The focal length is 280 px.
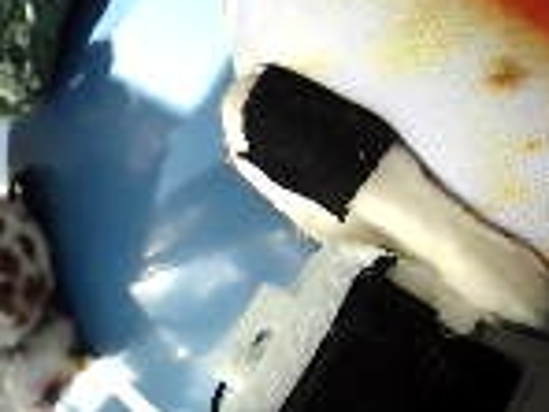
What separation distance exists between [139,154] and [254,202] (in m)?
0.042

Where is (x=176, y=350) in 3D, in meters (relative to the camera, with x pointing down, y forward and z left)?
(0.059, 0.101, 0.039)

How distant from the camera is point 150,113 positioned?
0.269ft

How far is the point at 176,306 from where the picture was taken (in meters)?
0.095

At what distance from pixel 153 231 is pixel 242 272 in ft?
0.115

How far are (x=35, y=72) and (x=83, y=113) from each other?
24 mm

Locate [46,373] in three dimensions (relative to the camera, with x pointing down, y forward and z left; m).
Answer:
(0.081, 0.095, 0.114)

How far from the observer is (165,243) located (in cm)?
9.1

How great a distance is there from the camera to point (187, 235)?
0.087m

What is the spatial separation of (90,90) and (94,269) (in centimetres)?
7.6

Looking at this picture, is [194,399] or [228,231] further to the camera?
[194,399]

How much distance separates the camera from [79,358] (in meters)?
0.120

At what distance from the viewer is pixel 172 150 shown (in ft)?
0.270

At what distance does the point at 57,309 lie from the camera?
122 mm

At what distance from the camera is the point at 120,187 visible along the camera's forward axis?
92 millimetres

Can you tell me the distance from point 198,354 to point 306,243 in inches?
2.54

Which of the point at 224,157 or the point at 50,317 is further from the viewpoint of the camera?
the point at 50,317

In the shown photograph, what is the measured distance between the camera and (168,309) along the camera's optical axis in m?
0.097

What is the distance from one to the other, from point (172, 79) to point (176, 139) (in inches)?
0.69

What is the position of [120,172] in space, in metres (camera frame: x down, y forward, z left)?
(-0.014, 0.091, 0.053)

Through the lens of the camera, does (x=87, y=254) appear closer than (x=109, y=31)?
No
